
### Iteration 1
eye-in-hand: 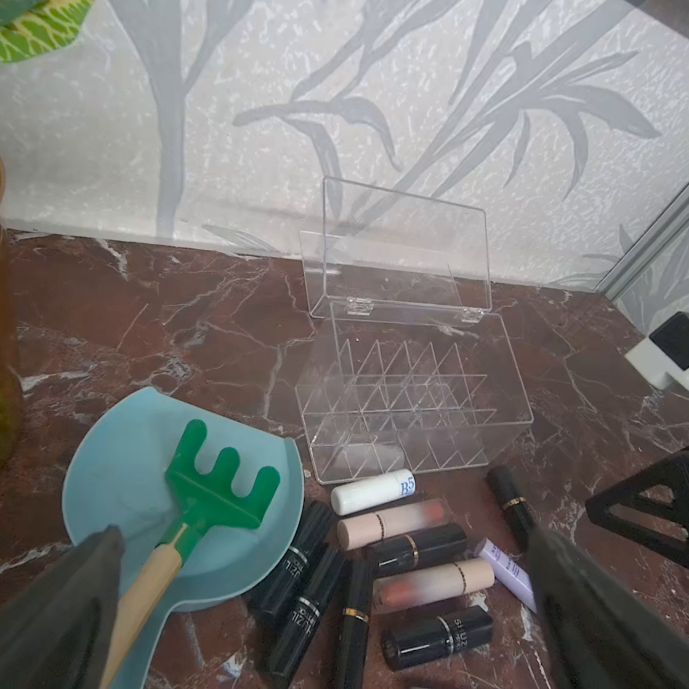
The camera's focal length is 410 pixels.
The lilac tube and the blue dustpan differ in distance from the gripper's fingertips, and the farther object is the lilac tube.

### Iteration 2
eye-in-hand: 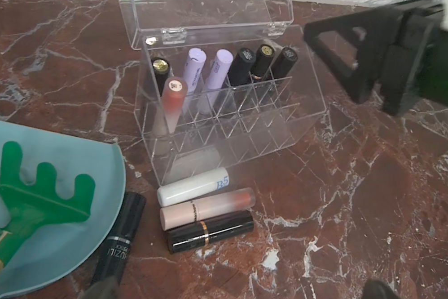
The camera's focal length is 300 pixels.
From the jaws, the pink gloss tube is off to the left as seen in the photo.

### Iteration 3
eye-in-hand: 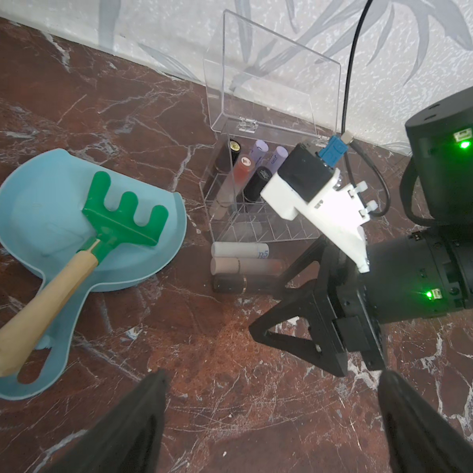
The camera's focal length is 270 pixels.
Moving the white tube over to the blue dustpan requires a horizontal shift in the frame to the left.
